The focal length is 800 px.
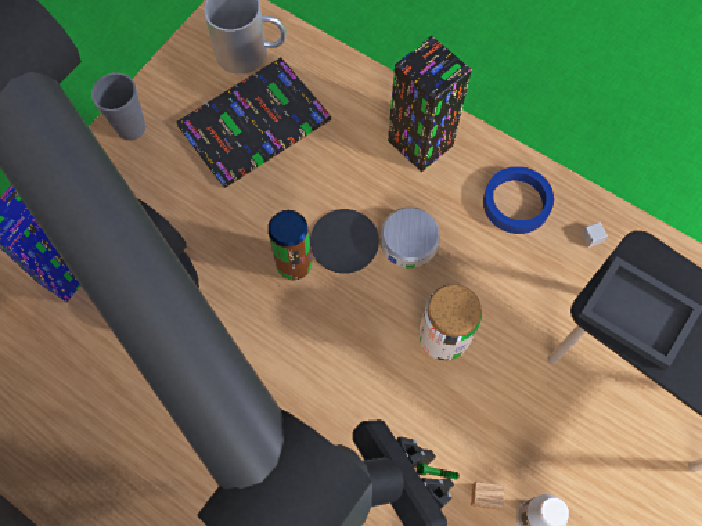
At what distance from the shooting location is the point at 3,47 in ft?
2.015

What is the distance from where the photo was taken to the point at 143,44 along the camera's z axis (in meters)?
2.149

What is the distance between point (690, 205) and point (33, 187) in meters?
1.724

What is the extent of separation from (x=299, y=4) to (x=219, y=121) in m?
1.080

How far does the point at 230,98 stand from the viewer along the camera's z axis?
125.2 cm

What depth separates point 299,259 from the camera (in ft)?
3.560

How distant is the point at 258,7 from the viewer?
121.9cm

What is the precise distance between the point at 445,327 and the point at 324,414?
0.215 meters

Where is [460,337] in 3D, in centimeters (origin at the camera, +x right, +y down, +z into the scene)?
(13.7, 9.3, 101.4)

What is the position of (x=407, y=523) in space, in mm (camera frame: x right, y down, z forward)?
(54, 249, 772)

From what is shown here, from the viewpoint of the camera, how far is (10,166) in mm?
632

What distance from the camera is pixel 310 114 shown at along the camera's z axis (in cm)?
124.2

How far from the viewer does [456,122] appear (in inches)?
45.73

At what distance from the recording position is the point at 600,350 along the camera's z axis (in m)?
1.120

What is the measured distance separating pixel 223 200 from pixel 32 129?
58.2cm

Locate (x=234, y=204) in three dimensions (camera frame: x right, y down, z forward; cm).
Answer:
(-17.6, -8.9, 120.0)
